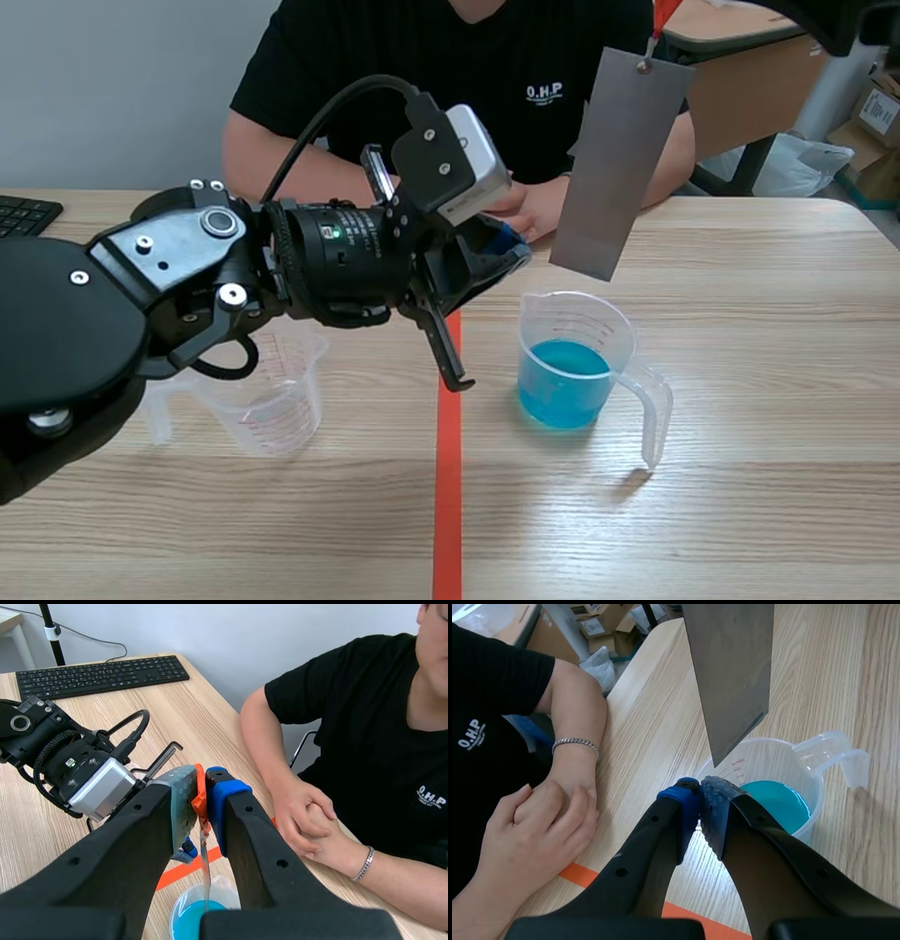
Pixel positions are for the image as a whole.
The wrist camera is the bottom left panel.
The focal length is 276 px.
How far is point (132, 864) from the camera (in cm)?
7.7
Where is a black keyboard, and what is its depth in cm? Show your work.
Position in the image: (99, 674)
Endpoints: (18, 687), (184, 668)
Size in the image = sqrt((184 - 18)^2 + (687 - 668)^2) = 167 px
Real size ≈ 41.5 cm
Depth = focal length * real size / size in the image = 276 * 41.5 / 167 = 68.6 cm
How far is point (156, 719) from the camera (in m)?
0.66
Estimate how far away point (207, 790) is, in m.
0.12
